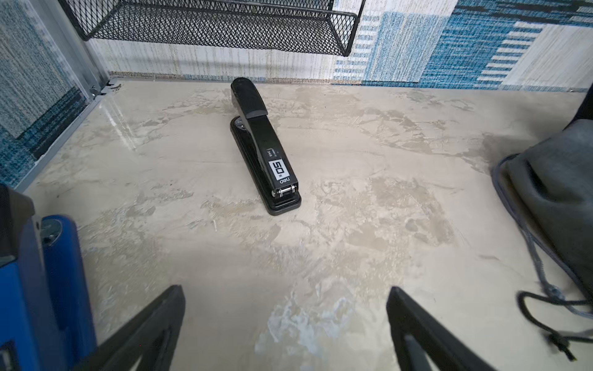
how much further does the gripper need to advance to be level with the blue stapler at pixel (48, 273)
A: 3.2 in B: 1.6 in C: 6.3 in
B
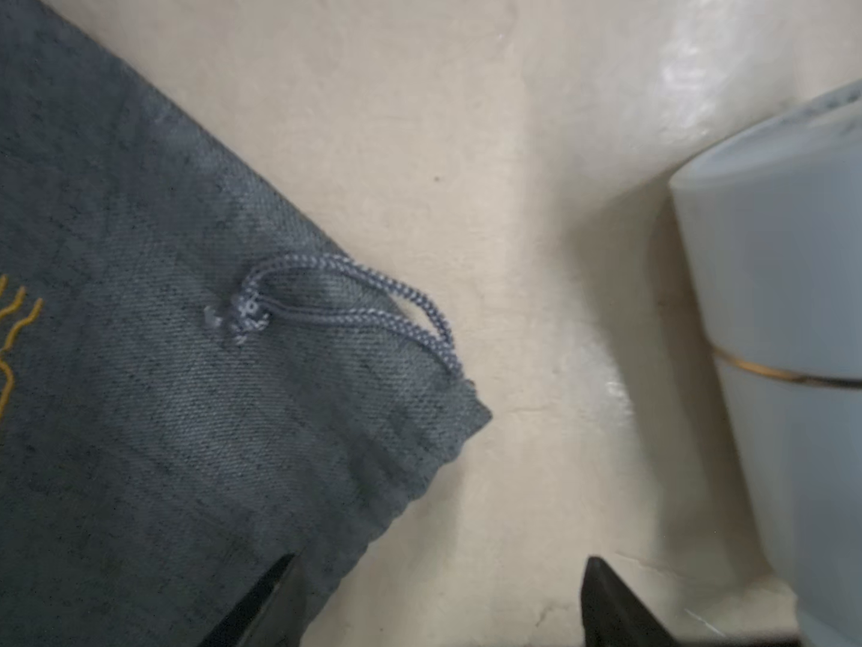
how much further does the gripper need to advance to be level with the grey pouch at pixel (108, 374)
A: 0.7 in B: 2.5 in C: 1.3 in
C
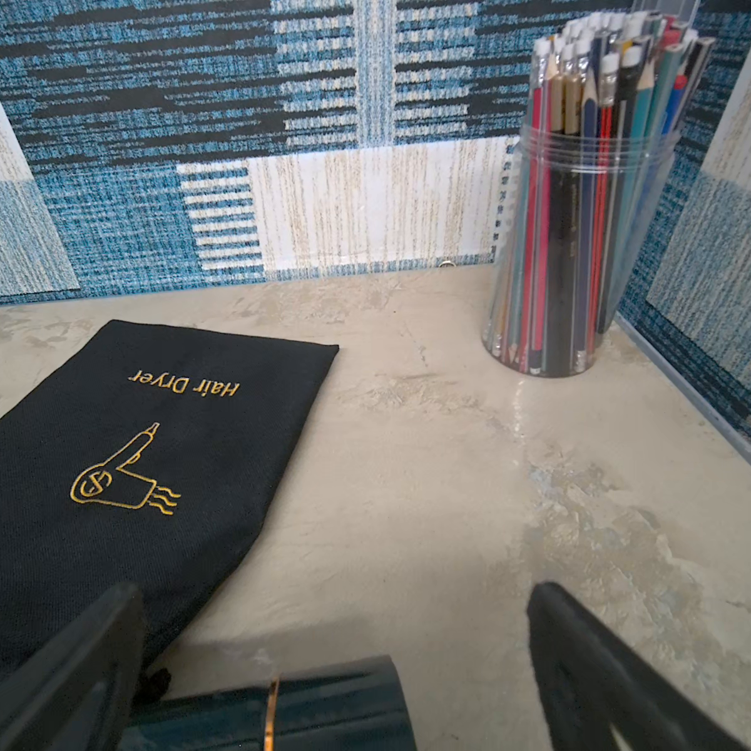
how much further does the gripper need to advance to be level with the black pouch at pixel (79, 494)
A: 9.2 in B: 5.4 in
B
